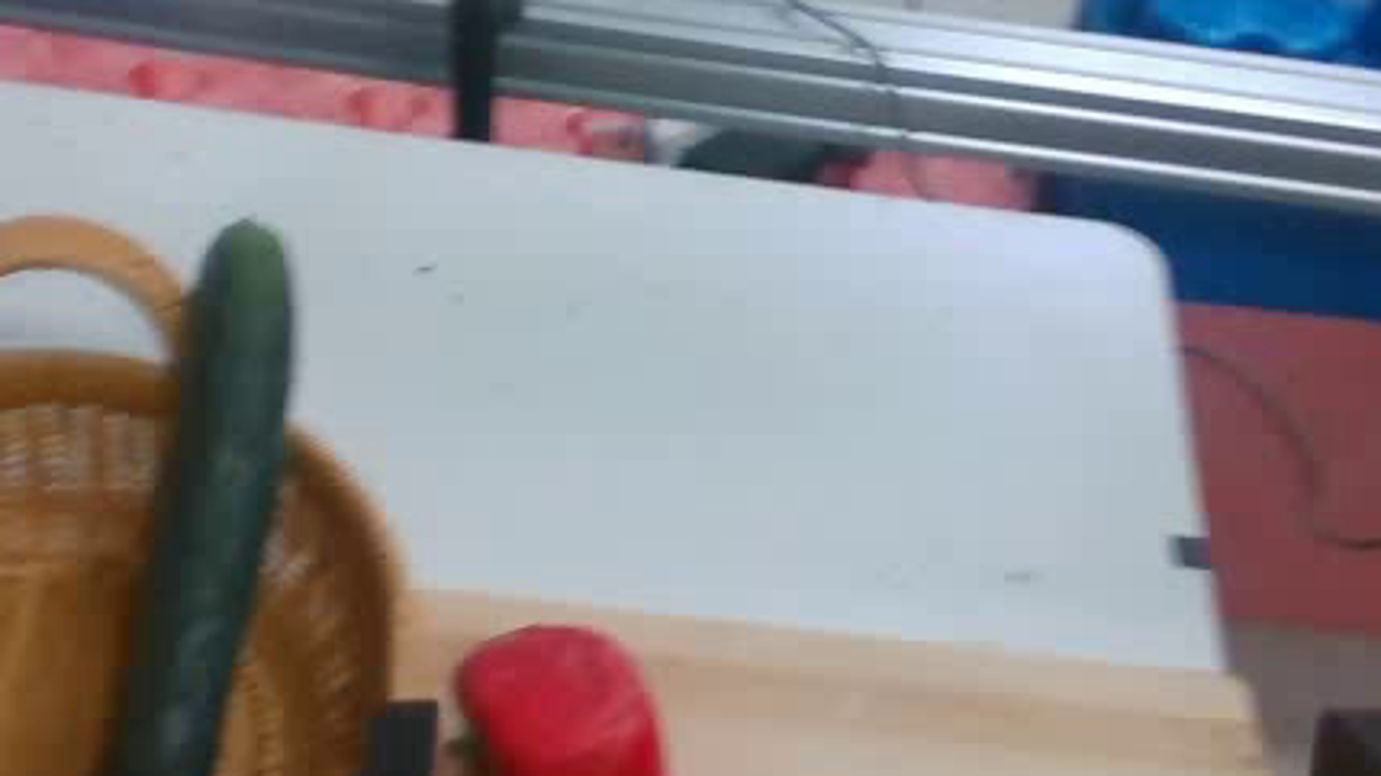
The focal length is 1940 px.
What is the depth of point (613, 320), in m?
0.827
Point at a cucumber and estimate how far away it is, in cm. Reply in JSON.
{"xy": [223, 458], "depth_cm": 59.7}
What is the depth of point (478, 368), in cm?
80.4
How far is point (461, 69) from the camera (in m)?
0.954
